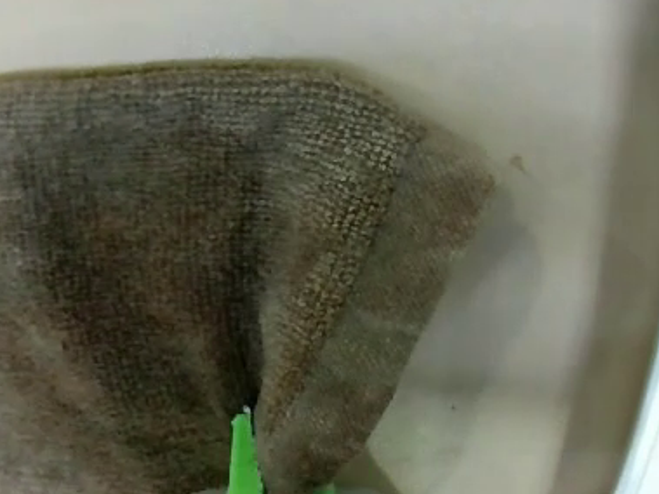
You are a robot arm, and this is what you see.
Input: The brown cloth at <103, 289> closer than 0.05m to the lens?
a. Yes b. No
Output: b.
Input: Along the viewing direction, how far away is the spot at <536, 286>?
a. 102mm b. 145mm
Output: b.
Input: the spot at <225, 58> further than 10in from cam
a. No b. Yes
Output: a.
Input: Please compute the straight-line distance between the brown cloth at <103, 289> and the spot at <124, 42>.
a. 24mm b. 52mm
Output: b.
